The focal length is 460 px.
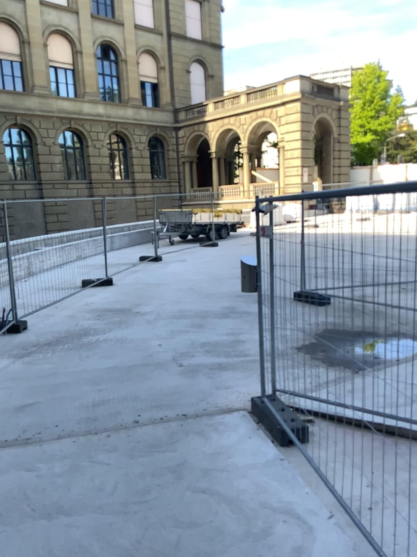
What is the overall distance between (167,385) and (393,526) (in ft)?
9.16

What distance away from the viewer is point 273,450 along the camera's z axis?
341cm

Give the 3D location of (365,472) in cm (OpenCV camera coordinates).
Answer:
(112, 141, 324)

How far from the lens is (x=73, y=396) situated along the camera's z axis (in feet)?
15.6

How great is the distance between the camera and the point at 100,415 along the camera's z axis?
4242 mm

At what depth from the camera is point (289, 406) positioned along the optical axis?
428 cm

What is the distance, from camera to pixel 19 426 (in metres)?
4.06

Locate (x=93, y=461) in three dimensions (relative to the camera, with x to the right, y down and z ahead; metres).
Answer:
(-0.84, 1.38, 3.35)

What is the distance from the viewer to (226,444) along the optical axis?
3.54m

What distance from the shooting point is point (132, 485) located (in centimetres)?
299

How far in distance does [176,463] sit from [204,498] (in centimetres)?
52

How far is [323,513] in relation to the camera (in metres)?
2.54

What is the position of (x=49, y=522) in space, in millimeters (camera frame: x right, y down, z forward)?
(-906, 1434, 2629)

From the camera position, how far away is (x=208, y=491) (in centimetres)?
285
